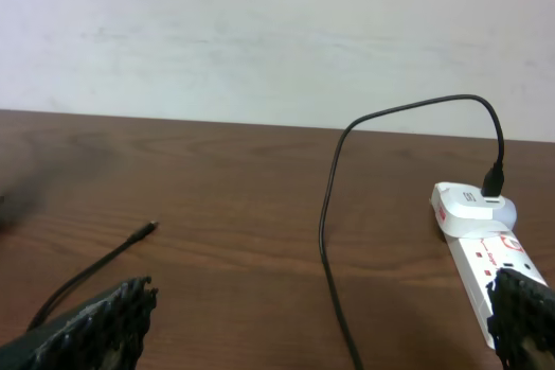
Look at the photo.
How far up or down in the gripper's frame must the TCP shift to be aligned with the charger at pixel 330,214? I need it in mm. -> It's 130 millimetres down.
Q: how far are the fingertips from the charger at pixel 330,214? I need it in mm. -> Around 307 millimetres to the charger at pixel 330,214.
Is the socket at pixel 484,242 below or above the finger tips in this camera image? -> The socket at pixel 484,242 appears above the finger tips in the camera image.
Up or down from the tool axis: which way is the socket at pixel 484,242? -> The gripper should go down.
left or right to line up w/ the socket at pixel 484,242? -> Right, as far as I can tell.
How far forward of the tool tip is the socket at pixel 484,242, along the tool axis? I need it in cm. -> Looks like 20 centimetres.
